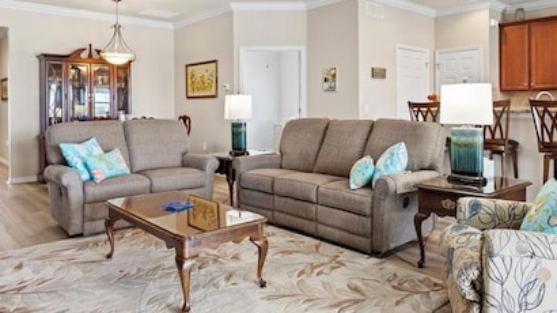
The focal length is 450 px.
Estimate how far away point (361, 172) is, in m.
3.516
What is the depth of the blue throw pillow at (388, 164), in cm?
348.8
